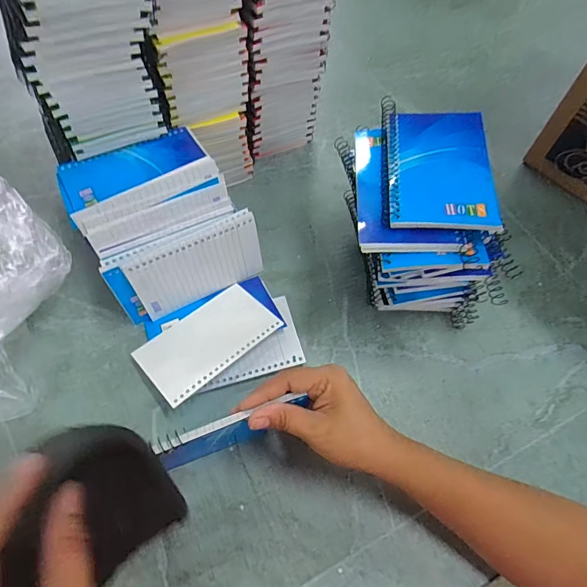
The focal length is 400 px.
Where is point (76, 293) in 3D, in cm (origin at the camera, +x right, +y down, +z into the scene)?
(-23.6, 0.0, 43.2)

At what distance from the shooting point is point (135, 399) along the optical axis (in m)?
0.375

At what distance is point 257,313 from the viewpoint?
16.19 inches

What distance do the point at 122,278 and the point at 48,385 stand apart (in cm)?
12.6

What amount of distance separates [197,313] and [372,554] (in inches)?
10.57

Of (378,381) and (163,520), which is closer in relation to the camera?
(163,520)

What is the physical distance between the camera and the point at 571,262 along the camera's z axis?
466 millimetres

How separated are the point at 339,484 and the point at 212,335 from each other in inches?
7.16

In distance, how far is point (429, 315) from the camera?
16.65 inches

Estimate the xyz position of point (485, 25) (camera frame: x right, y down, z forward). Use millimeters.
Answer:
(371, -517, 765)

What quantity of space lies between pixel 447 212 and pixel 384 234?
0.049 m

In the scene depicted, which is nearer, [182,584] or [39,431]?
[182,584]

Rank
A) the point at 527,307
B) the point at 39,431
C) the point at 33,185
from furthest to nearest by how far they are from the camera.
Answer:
the point at 33,185
the point at 527,307
the point at 39,431

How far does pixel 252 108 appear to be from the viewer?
476 millimetres

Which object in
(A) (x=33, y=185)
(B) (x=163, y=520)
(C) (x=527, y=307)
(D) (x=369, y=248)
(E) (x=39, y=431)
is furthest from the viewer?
(A) (x=33, y=185)

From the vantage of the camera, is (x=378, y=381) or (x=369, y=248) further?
(x=378, y=381)

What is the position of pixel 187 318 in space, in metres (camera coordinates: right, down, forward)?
(-0.111, 0.026, 0.414)

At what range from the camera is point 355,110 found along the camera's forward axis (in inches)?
23.86

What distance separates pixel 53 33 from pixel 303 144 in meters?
0.328

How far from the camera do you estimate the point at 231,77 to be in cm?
41.9

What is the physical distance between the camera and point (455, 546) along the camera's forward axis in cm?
31.8

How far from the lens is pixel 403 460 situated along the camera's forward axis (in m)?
0.298

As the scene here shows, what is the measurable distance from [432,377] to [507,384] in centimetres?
7.4
